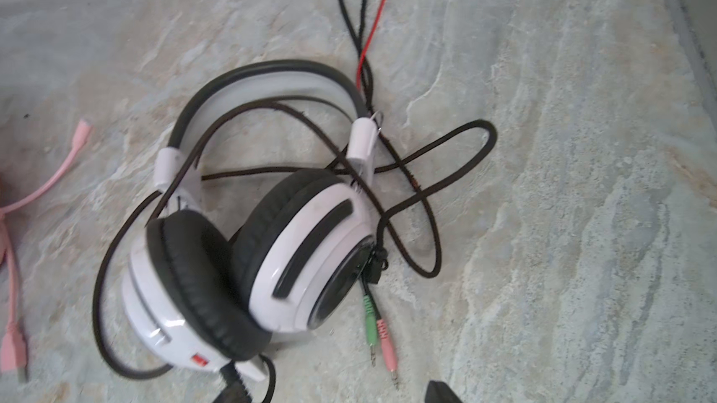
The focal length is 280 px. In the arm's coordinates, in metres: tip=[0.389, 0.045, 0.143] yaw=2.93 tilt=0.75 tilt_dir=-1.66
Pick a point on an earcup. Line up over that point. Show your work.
Earcup: at (188, 246)
Spot straight below the gripper: (350, 355)
Offset right in the picture ≈ -0.078 m
Offset up in the picture ≈ 0.060 m
Picture right, in the arm's axes = (cos(yaw), sin(yaw)) = (cos(2.93), sin(2.93)) = (-0.978, 0.210)
Picture up, in the arm's axes = (-sin(yaw), cos(yaw)) = (-0.210, -0.978)
Move = offset right × picture right + offset up × picture up = -0.078 × (-0.978, 0.210) + 0.060 × (-0.210, -0.978) = (0.064, -0.075) m
Target = tip + move = (0.389, 0.045) + (0.064, -0.075) = (0.453, -0.030) m
Length of the move = √(0.064² + (-0.075)²) = 0.099 m
Lined up before the move (within 0.02 m)? 0.099 ≥ 0.02, so no
